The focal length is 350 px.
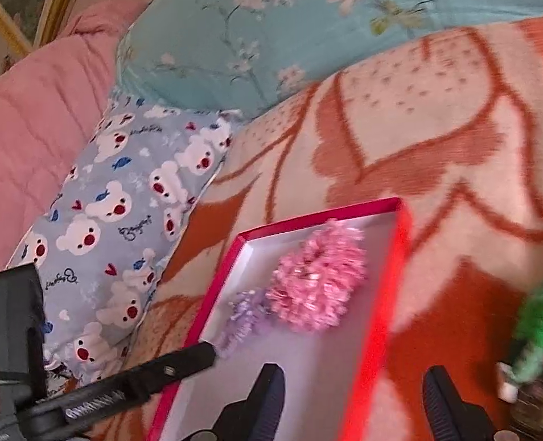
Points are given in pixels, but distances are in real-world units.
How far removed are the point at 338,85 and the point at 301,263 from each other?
0.918 ft

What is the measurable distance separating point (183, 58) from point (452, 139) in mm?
493

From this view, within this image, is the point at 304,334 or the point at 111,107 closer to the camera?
the point at 304,334

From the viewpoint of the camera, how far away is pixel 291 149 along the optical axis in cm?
48.9

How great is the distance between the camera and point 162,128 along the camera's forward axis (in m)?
0.60

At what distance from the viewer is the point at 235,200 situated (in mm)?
531

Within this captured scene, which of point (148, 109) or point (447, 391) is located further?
point (148, 109)

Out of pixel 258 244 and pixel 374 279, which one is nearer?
pixel 374 279

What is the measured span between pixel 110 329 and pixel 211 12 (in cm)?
50.3

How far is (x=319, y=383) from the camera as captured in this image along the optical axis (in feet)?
0.77

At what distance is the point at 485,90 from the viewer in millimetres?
302

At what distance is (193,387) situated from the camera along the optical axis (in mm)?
326

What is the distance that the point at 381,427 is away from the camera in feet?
0.61

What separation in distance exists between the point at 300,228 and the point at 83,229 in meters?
0.35

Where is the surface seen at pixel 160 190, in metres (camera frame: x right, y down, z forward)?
(-0.185, -0.053, 0.563)

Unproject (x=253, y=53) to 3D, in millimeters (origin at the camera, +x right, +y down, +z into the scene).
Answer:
(-41, -267, 518)

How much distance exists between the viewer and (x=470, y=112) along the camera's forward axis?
1.007 ft

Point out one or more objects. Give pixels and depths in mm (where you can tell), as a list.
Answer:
- green braided band [537, 336]
- pink-rimmed box [389, 291]: 232 mm
